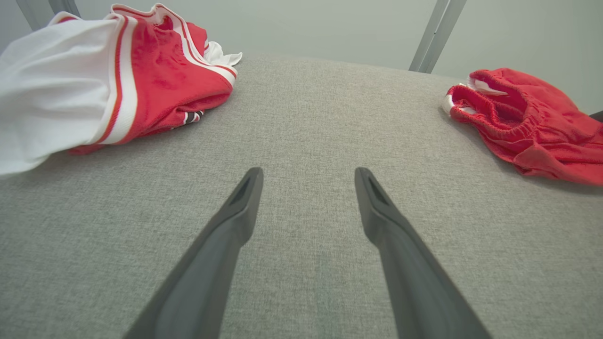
Point 419,83 is how far from the camera?
1: 47.1 inches
2: 13.3 inches
3: 25.1 inches
-> 2: 13.3 inches
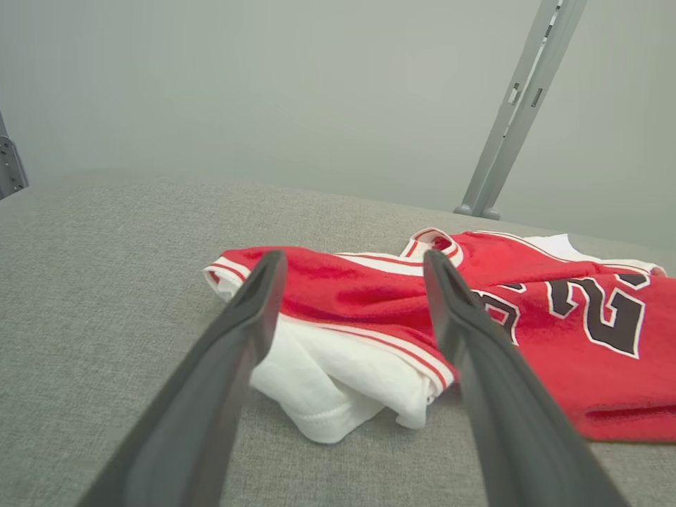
Point 349,317 is how far from the camera?
1: 4.4 inches
2: 8.1 inches
-> 2: 8.1 inches
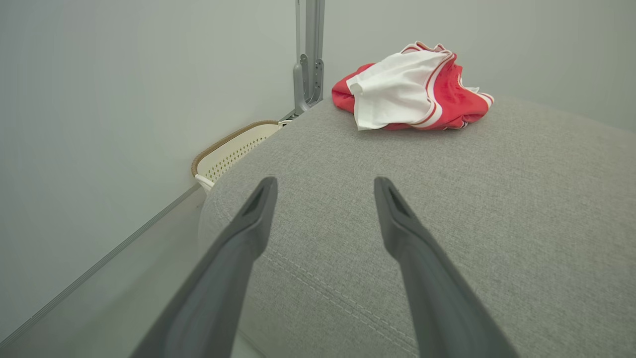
Point 58,203 is how far from the camera?
1: 14.5 inches
2: 28.3 inches
-> 1: 14.5 inches
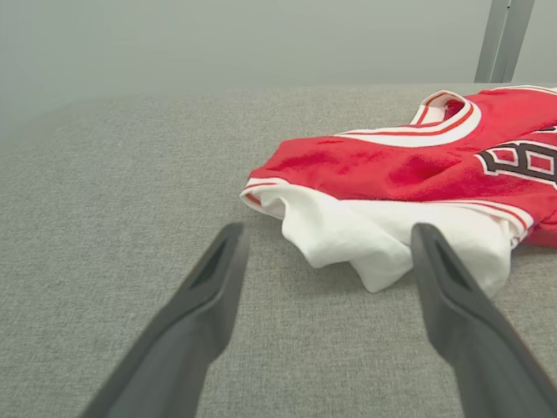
Point 102,345 is how far from the camera?
1: 5.4 inches
2: 8.0 inches
-> 2: 8.0 inches
